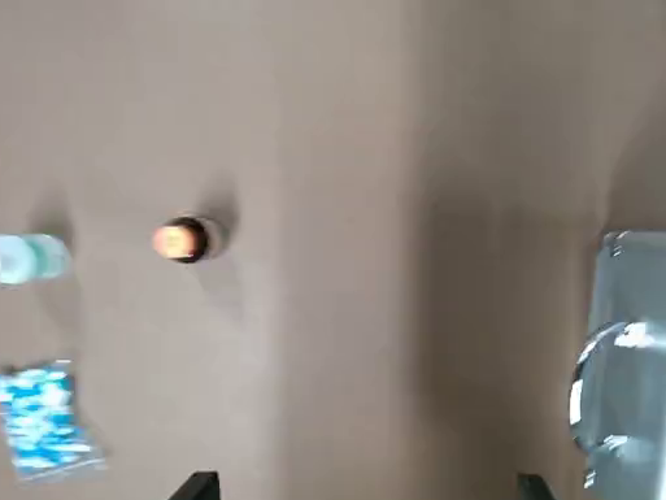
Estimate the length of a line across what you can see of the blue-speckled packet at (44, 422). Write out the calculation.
Actual size ≈ 12.7 cm
Opposite edges: (26, 369), (62, 473)
Size in pixels = √((62 - 26)² + (473 - 369)²) = 110 px
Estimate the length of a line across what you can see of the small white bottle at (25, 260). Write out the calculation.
Actual size ≈ 4.5 cm
Opposite edges: (25, 235), (25, 282)
Size in pixels = 282 - 235 = 47 px
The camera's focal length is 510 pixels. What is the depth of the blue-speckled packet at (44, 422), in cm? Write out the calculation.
Distance = focal length · actual size / size in pixels = 510 · 12.7 / 110 = 58.9 cm
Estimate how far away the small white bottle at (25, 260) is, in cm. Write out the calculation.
Distance = focal length · actual size / size in pixels = 510 · 4.5 / 47 = 48.8 cm
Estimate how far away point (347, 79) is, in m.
0.526
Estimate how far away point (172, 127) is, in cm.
52.1
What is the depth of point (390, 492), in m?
0.614
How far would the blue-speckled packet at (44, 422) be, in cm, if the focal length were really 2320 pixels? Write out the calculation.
Distance = focal length · actual size / size in pixels = 2320 · 12.7 / 110 = 267.9 cm
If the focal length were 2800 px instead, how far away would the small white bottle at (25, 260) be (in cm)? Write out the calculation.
Distance = focal length · actual size / size in pixels = 2800 · 4.5 / 47 = 268.1 cm
